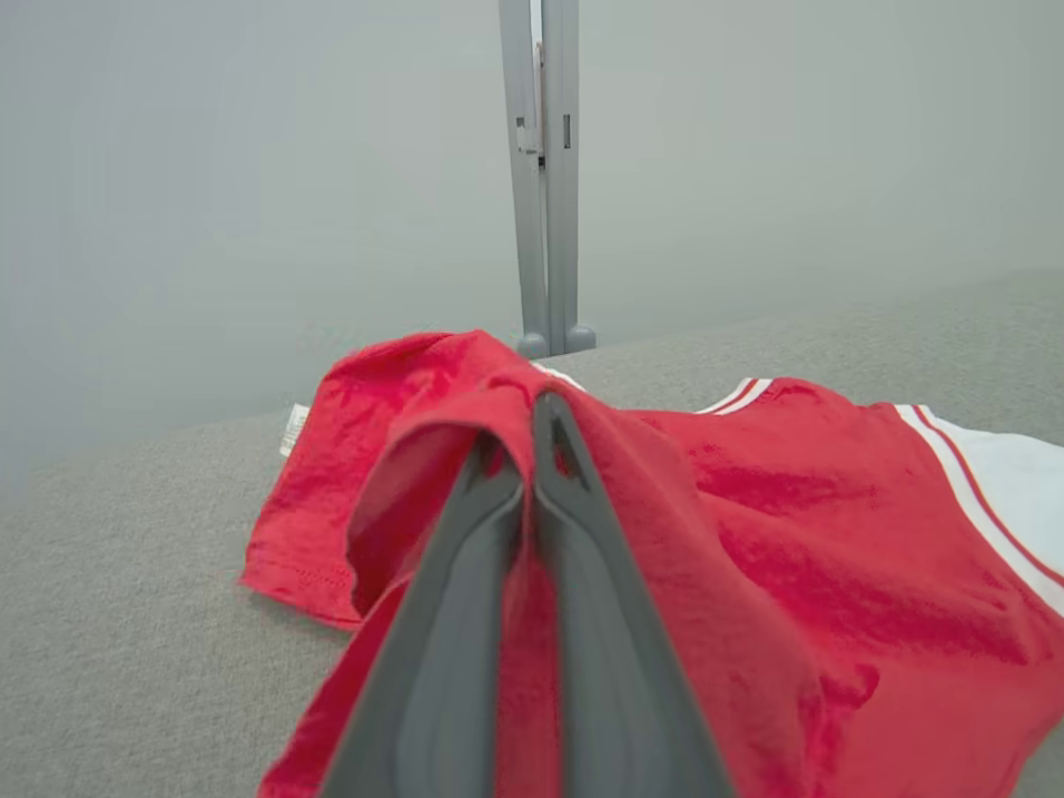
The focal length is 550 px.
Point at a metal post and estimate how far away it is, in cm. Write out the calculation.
Pixel: (542, 178)
Endpoints: (511, 179), (578, 175)
Size in pixels = √((578 − 511)² + (179 − 175)²) = 67 px
Real size ≈ 7.7 cm
Depth = focal length × real size / size in pixels = 550 × 7.7 / 67 = 63.2 cm
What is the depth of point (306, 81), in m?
0.521
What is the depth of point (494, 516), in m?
0.075
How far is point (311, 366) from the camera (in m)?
0.673
